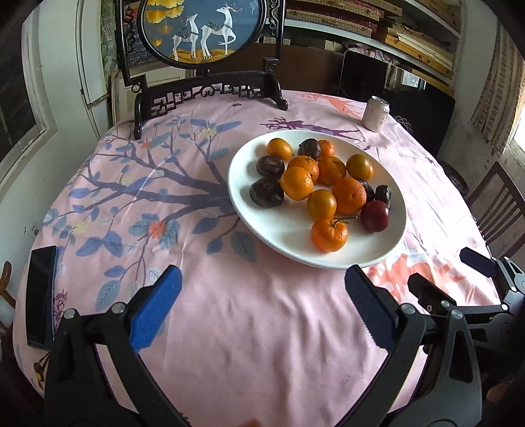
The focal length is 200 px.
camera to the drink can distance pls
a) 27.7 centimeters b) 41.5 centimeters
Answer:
b)
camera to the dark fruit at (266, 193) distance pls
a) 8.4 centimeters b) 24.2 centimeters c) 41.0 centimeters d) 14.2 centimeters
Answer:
b)
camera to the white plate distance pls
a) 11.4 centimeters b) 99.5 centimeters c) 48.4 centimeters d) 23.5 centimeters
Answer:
d)
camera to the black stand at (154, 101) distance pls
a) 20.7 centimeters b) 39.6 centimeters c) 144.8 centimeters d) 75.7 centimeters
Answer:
b)
